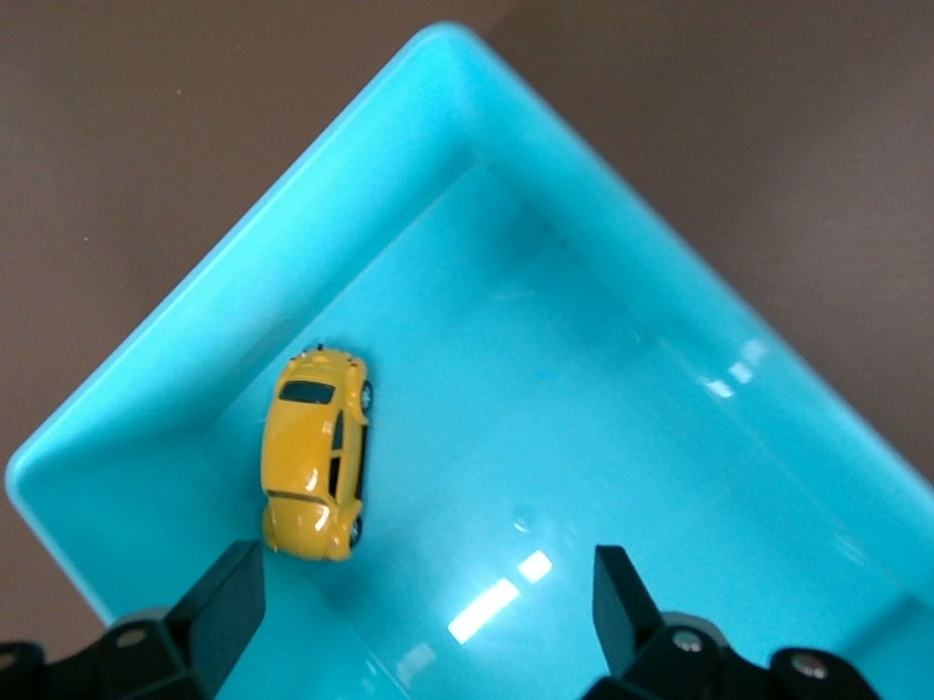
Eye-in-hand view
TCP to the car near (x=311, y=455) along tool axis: 10.2 centimetres
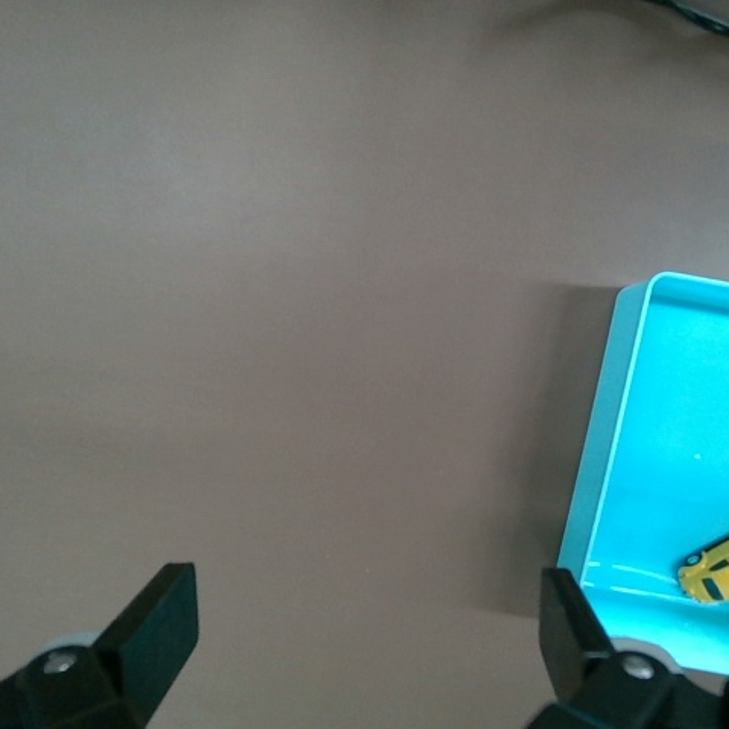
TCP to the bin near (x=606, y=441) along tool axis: 31.8 centimetres
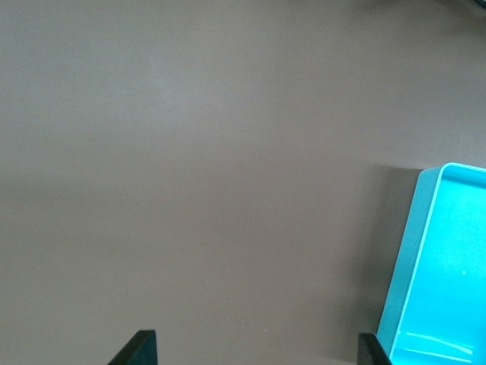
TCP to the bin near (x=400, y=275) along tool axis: 35.1 centimetres
